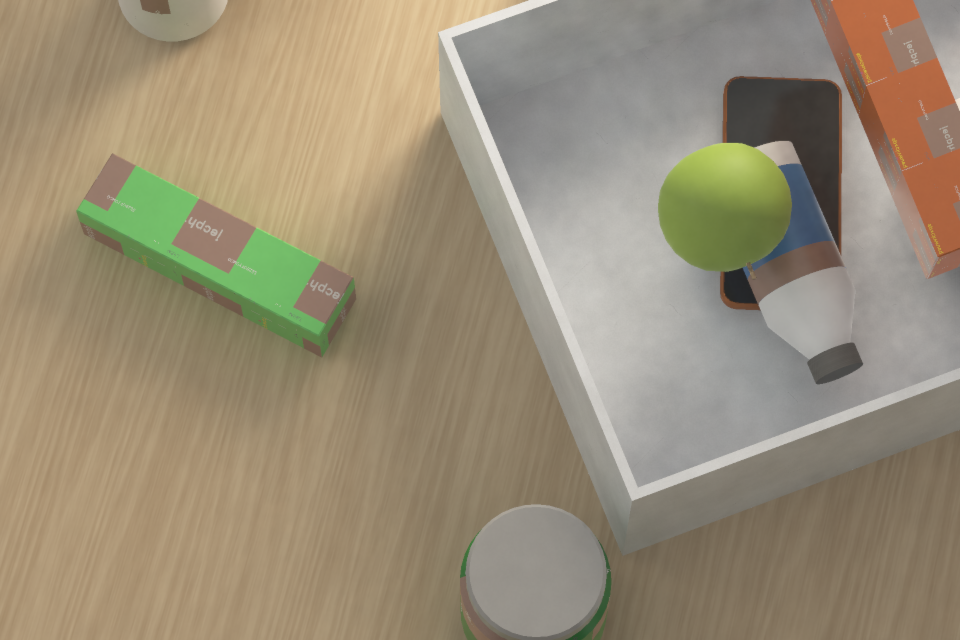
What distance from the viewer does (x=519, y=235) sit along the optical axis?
1.789 m

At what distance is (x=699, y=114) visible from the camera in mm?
1929

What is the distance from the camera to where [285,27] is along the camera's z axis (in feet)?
6.401

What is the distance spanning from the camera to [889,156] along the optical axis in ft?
5.830

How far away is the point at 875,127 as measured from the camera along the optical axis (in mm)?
1788

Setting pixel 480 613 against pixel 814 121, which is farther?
pixel 814 121

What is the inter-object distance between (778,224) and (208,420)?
35.9cm

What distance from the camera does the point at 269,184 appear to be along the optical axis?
75.49 inches

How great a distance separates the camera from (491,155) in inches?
70.65

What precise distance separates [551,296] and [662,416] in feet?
0.458

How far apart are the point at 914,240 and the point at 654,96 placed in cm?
20.7

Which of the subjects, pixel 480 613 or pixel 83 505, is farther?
pixel 83 505

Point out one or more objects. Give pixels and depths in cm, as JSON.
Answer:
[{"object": "box", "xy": [217, 255], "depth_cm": 185.9}]

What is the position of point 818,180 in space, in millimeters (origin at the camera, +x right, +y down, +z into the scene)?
(205, -84, 1907)

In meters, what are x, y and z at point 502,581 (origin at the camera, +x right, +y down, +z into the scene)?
(0.012, 0.144, 1.739)

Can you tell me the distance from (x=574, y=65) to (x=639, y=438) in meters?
0.238

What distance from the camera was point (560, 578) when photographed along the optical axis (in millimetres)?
1740
